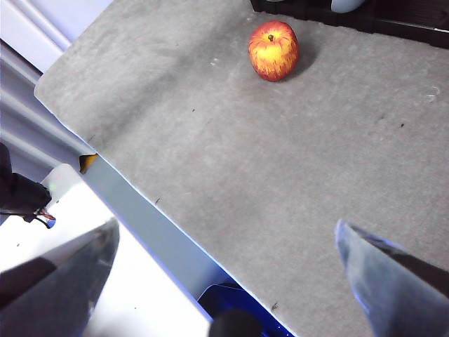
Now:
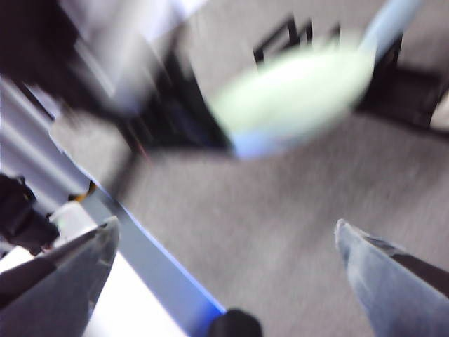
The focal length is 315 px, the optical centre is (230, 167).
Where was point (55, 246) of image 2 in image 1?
[48, 209]
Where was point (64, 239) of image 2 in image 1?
[55, 204]
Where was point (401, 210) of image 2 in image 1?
[418, 142]
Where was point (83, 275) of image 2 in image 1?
on the gripper
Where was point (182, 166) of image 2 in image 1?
[169, 115]
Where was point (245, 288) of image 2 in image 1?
[240, 242]
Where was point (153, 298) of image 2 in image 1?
[146, 256]
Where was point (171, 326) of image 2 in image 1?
[166, 285]
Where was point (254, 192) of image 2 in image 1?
[248, 137]
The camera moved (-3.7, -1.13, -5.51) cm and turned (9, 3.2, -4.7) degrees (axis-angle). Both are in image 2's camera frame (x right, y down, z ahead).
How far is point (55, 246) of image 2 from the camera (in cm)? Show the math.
Same point in image 1: (48, 209)
Lens distortion: small
With the camera's turn undone = (48, 209) rotated by (-9, -3.2, 4.7) degrees = (12, 246)
Disparity in x = 12 − 55 = -43 px
Pixels from centre = 12 − 230 = -218 px
Depth = (focal length × move right − pixels from centre × move ahead) / disparity = (315 × (-3.7) − (-218) × (-5.51)) / (-43) = (-1165.5 − 1201.18) / (-43) = -2366.68 / (-43) = 55.0 cm
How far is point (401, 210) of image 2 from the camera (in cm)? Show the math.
Same point in image 1: (418, 142)
Lens distortion: small
With the camera's turn undone = (418, 142) rotated by (-9, -3.2, 4.7) degrees = (395, 206)
Disparity in x = 395 − 401 = -6 px, too small to triangulate
Depth by eye ≈ 41.2 cm
